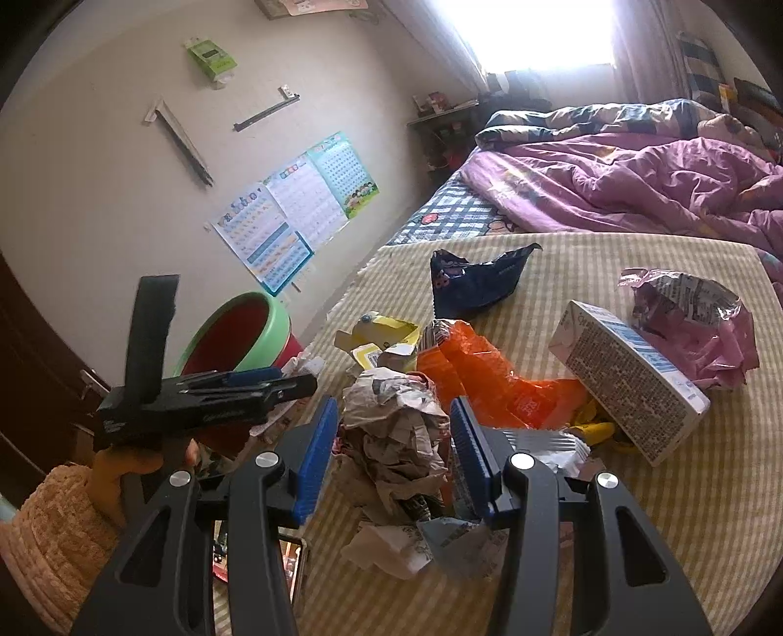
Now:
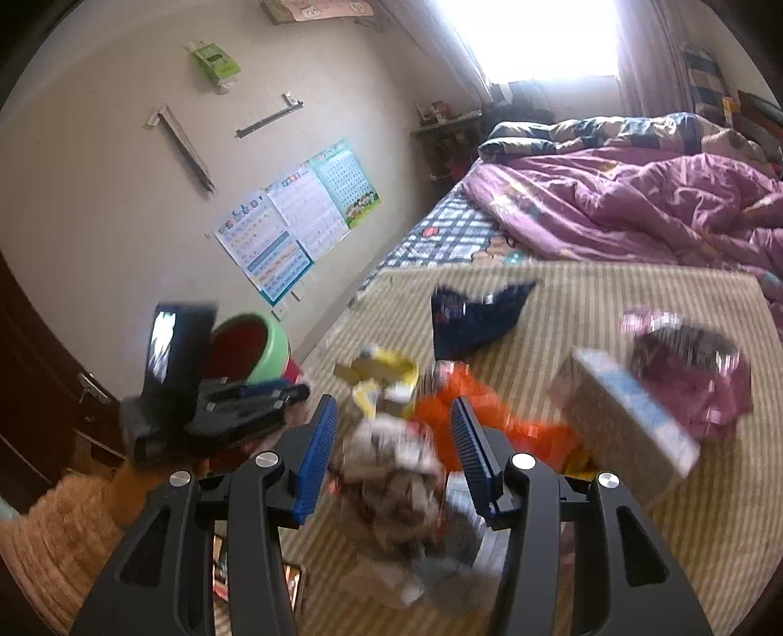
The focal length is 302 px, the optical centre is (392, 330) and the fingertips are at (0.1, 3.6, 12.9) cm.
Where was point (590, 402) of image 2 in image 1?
[594, 350]
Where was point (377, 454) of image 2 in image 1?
[378, 401]
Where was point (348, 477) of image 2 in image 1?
[349, 427]
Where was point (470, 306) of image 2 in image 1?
[469, 268]
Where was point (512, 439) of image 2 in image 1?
[516, 397]
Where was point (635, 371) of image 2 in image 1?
[637, 326]
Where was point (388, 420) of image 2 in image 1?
[389, 372]
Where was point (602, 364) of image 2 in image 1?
[603, 316]
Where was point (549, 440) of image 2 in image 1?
[554, 395]
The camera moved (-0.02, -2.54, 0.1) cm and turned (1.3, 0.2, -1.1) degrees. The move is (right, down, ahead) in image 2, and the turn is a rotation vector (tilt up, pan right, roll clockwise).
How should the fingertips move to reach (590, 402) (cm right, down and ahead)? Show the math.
Same point in image 1: (594, 350)
Lens distortion: too large to triangulate
Depth by eye ≈ 14.8 cm
Right of the camera ≈ 11.8 cm
Down from the camera ≈ 4.3 cm
Offset = (right, down, depth) - fingertips = (11.8, 4.3, 14.8) - (0.1, 3.6, 12.9) = (11.7, 0.7, 1.9) cm
Between the fingers? no
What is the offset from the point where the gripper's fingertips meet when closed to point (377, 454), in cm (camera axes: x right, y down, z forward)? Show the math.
Same point in image 1: (378, 401)
Lens distortion: too large to triangulate
Depth by eye ≈ 14.7 cm
Right of the camera ≈ -0.8 cm
Down from the camera ≈ 6.5 cm
Offset = (right, down, depth) - fingertips = (-0.8, 6.5, 14.7) - (0.1, 3.6, 12.9) = (-0.9, 2.9, 1.8) cm
Between the fingers? no
